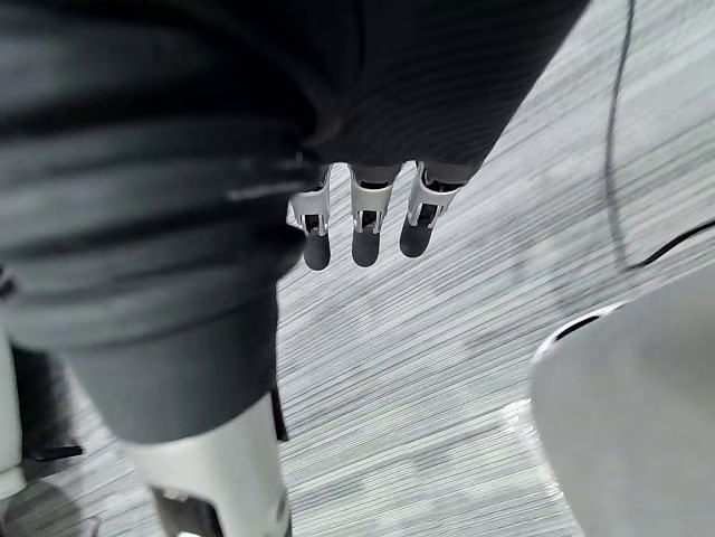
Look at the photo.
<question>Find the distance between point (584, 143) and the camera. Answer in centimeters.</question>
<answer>From the viewpoint of this photo, point (584, 143) is 48.2 cm away.</answer>
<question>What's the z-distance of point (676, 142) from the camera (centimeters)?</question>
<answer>The camera is separated from point (676, 142) by 43.8 cm.</answer>
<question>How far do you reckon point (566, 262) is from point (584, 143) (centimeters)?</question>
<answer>As the crow flies, point (566, 262) to point (584, 143) is 17.2 cm.</answer>
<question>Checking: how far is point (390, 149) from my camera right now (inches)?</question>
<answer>Point (390, 149) has a depth from the camera of 2.7 in.</answer>
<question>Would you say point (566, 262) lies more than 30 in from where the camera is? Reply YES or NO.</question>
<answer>NO.</answer>
